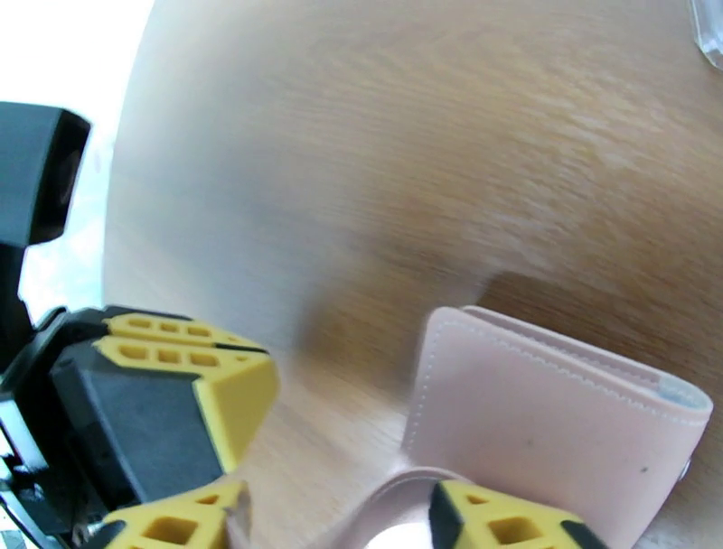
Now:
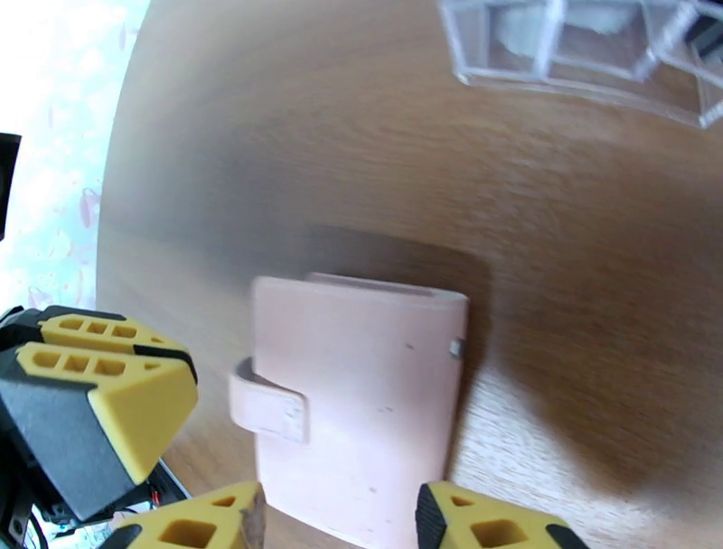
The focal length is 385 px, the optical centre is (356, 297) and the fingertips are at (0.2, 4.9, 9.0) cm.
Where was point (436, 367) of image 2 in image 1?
[659, 494]
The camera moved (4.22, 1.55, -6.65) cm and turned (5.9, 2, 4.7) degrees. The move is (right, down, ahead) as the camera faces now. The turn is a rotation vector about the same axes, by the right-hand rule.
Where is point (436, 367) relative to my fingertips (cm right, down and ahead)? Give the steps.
In image 1: (659, 494)
Lens distortion: too large to triangulate
Estimated depth ≈ 11.7 cm
Right of the camera = (x − centre x) × depth / focal length = (436 − 356) × 11.7 / 385 = 2.4 cm
Down from the camera = (y − centre y) × depth / focal length = (367 − 297) × 11.7 / 385 = 2.1 cm
From the fingertips = (right, down, depth) − fingertips = (2.4, 2.1, 11.7) − (0.2, 4.9, 9.0) = (2.2, -2.8, 2.7) cm
Between the fingers? no
